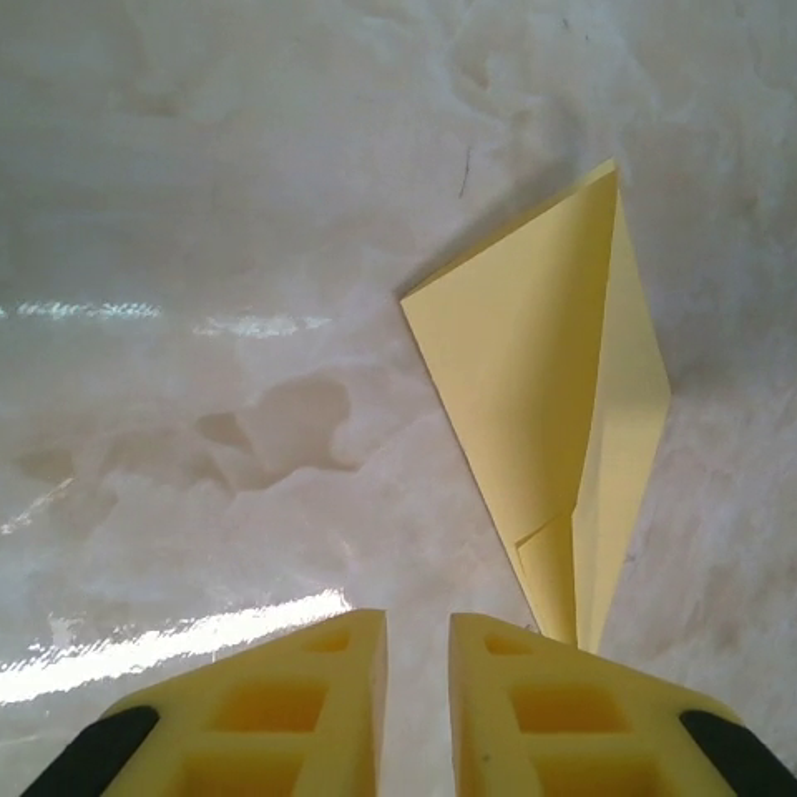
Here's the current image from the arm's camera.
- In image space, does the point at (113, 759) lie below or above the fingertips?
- Below
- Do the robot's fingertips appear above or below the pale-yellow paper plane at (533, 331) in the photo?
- Below
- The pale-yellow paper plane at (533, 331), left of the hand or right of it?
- Right
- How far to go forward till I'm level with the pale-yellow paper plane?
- 12.5 cm
